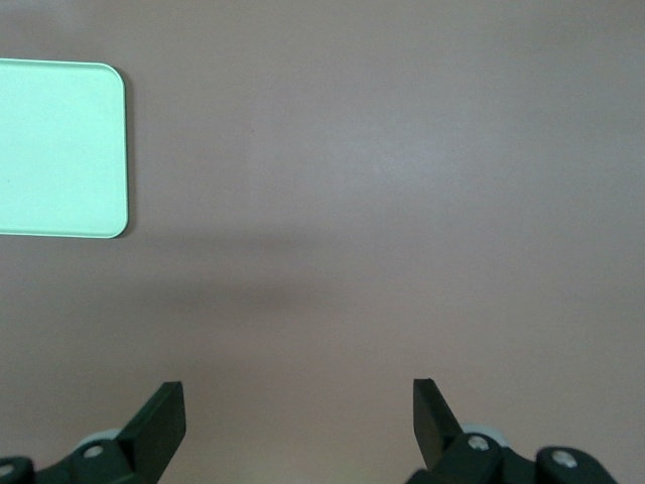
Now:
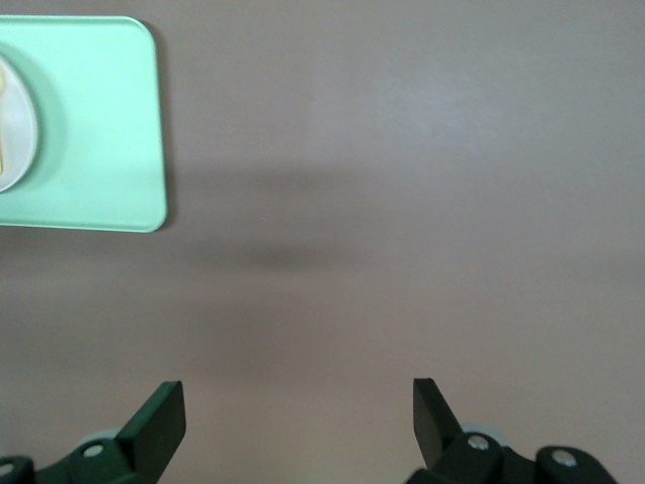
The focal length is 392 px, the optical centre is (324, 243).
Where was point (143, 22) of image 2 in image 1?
[116, 69]
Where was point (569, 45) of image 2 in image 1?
[439, 96]
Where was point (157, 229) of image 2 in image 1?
[118, 235]
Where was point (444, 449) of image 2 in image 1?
on the gripper
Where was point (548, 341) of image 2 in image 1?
[445, 324]
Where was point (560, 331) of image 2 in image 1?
[453, 315]
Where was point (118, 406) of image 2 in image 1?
[71, 404]
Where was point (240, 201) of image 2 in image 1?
[191, 211]
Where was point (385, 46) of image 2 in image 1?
[306, 92]
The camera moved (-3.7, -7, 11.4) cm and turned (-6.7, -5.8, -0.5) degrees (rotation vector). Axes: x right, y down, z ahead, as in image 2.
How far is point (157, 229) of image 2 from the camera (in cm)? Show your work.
In image 1: (118, 235)
Lens distortion: small
With the camera's turn undone = (118, 235) rotated by (6.7, 5.8, 0.5) degrees = (165, 189)
Parallax in y = 189 - 229 = -40 px
Pixels from centre = 189 - 243 = -54 px
Depth = (focal length * move down - pixels from centre * move ahead) / parallax = (392 * (-7) - (-54) * 11.4) / (-40) = (-2744 - (-615.6)) / (-40) = -2128.4 / (-40) = 53.2 cm
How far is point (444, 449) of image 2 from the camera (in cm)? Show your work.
In image 1: it moves with the camera, so can't triangulate
Depth by eye: about 11.2 cm
